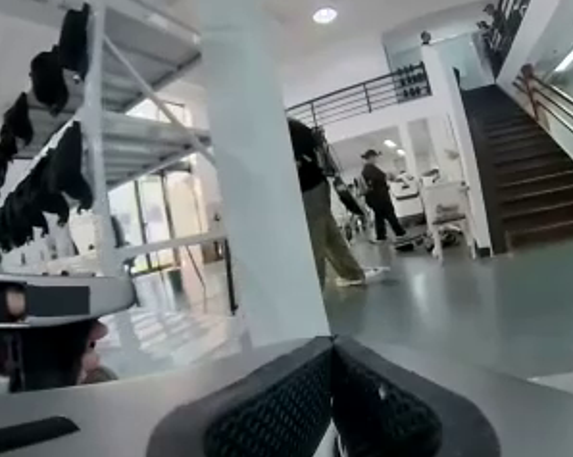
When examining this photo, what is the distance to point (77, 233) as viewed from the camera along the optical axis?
5.077m

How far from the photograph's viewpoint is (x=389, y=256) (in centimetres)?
331.4

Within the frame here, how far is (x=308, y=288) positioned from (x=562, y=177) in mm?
3271

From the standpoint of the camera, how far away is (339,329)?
1667 mm

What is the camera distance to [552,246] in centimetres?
185.7

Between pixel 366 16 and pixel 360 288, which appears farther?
pixel 366 16

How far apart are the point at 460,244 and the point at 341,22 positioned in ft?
20.327

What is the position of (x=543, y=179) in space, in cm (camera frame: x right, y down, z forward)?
(284.5, -49.6, 246.1)

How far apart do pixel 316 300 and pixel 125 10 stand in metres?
1.299

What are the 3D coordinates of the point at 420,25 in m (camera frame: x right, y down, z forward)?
(3.024, -4.762, 5.369)

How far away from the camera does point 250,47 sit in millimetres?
964

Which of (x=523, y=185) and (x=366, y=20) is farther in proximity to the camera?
(x=366, y=20)

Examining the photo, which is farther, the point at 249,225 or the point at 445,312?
the point at 445,312

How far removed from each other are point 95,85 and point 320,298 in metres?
1.072

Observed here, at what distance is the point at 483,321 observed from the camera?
123.4cm

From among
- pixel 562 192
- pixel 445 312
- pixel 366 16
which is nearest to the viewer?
pixel 445 312

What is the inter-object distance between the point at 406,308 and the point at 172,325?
1347 millimetres

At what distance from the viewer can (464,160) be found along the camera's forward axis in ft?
7.375

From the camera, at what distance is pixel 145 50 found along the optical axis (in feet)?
3.558

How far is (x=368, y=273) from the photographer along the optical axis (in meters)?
2.762

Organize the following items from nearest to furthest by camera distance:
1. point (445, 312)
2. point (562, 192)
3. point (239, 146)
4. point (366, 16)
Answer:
point (239, 146)
point (445, 312)
point (562, 192)
point (366, 16)

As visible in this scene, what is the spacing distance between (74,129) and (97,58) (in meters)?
0.217

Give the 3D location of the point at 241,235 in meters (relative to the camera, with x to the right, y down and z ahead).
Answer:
(-0.159, 0.025, 1.031)
